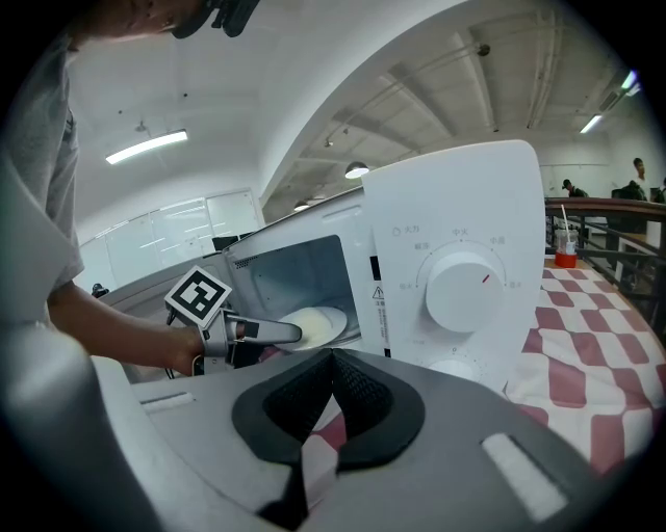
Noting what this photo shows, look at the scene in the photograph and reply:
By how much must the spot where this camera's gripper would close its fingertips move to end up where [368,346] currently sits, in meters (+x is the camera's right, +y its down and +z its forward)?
(0.046, 0.033, 0.055)

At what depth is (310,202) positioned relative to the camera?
16.743ft

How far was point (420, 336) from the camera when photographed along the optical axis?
3.70 inches

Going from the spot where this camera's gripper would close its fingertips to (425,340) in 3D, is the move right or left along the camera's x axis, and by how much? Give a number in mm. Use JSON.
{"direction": "right", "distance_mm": 69}

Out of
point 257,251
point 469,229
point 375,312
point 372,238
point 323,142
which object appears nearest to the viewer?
point 469,229

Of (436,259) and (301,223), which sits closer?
(436,259)

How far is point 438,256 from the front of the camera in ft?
0.246

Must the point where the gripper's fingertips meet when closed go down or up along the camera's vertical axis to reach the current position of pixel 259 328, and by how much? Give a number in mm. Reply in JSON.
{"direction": "down", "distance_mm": 28}

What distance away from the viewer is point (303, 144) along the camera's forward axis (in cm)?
163.1

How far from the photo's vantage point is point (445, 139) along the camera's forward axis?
10.394 feet

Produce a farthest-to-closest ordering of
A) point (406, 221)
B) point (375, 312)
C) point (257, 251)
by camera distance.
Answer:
1. point (257, 251)
2. point (375, 312)
3. point (406, 221)

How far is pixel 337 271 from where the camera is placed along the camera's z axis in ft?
1.589

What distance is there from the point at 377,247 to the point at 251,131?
12.984 feet

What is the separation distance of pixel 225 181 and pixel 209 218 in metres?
0.818

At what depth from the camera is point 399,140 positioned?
3.458 meters

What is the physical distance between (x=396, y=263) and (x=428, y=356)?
7.1 cm

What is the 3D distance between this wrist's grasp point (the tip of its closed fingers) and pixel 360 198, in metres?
0.114

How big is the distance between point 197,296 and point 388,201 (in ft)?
0.746

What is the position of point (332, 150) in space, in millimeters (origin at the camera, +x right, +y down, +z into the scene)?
(-30, -3070, 3493)

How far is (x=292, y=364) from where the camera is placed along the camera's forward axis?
0.078m

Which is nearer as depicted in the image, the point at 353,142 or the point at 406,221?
the point at 406,221

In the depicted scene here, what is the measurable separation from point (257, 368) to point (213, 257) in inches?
12.42

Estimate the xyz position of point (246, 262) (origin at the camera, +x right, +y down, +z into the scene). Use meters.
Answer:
(-0.203, -0.016, 0.337)

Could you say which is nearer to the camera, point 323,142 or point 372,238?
point 372,238

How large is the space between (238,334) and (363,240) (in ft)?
0.617

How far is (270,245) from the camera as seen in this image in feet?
0.693

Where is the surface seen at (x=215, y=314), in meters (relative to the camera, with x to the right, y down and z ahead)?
(-0.144, 0.056, 0.163)
